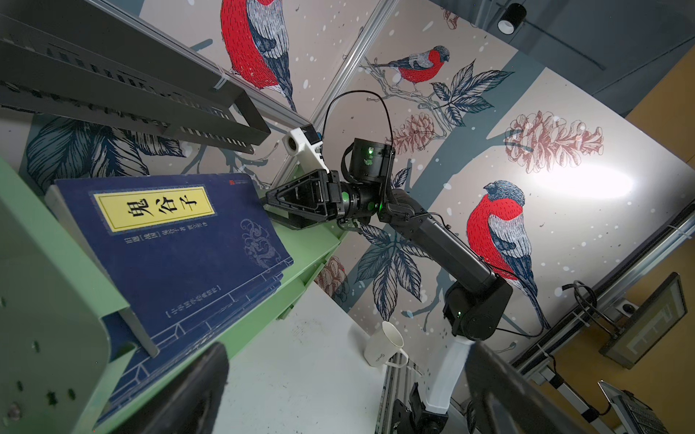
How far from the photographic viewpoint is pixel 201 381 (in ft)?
0.26

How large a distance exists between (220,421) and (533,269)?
0.87 metres

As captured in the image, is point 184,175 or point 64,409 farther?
point 184,175

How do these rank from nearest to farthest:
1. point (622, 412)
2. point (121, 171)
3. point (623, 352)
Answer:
point (121, 171) → point (622, 412) → point (623, 352)

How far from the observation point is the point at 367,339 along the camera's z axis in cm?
85.0

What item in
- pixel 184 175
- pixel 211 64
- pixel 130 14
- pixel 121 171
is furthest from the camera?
pixel 121 171

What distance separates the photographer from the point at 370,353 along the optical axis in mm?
759

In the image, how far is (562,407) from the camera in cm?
73.5

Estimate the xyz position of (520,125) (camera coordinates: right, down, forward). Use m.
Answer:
(0.500, -0.248, 0.710)

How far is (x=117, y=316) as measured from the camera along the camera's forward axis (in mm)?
155

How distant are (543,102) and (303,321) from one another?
2.935 ft

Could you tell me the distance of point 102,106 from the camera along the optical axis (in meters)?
0.28

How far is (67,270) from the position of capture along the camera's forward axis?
0.11 m

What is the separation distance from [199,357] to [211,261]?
0.571 ft

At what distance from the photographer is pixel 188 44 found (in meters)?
0.44

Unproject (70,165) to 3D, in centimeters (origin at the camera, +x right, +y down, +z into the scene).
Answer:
(-47.6, -8.2, 41.6)

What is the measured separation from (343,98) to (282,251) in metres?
0.71

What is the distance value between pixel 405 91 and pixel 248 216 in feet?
2.31

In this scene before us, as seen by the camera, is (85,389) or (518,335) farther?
(518,335)

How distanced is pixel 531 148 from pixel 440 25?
44.6 centimetres

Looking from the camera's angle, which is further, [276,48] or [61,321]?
[276,48]

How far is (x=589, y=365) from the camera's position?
71.7 centimetres

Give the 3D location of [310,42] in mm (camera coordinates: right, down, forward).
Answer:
(-104, -456, 675)
